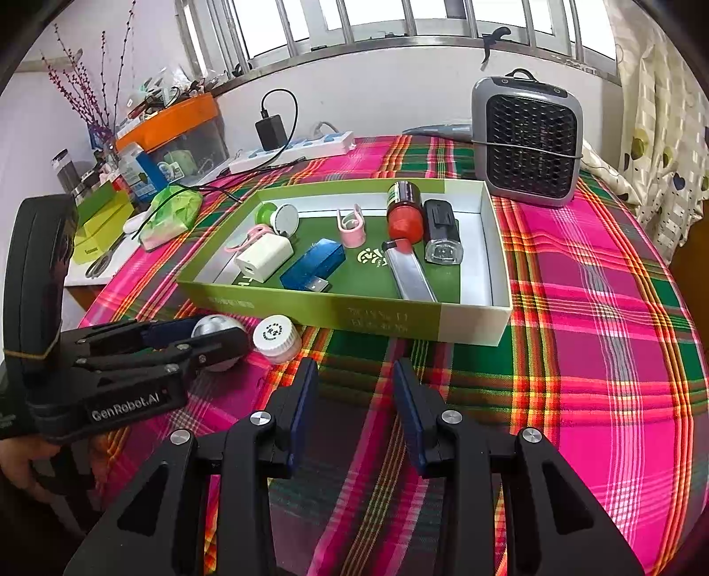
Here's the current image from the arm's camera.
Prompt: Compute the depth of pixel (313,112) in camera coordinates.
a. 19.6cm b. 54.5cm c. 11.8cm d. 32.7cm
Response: b

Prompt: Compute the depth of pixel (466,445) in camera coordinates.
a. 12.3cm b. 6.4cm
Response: b

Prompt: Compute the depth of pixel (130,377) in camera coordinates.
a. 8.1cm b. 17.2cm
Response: a

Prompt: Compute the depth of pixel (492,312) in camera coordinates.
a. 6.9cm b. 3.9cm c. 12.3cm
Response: c

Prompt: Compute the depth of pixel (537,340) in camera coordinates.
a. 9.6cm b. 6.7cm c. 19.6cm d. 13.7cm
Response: d

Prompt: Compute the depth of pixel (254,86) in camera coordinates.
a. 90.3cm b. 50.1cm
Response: b

